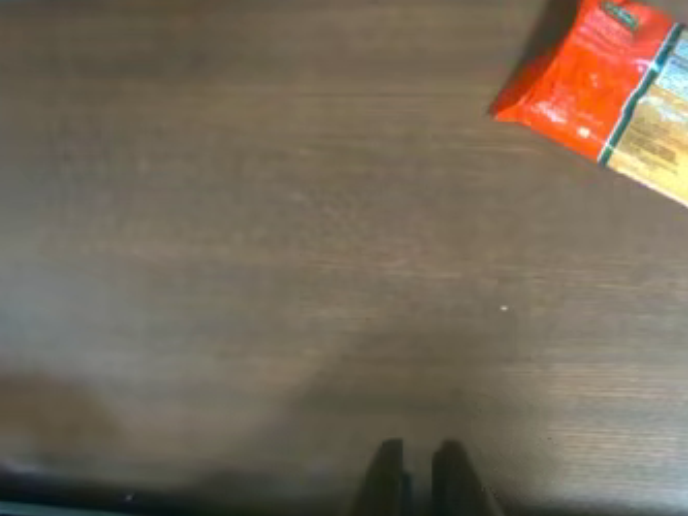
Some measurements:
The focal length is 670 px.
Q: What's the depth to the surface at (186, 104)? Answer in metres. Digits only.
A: 0.440
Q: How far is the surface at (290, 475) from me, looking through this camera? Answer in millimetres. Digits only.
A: 407
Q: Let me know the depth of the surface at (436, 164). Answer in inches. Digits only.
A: 15.4
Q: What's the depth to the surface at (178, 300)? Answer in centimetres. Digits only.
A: 43.4
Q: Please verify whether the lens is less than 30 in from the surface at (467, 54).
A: Yes.
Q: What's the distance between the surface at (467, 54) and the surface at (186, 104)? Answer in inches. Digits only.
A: 7.2
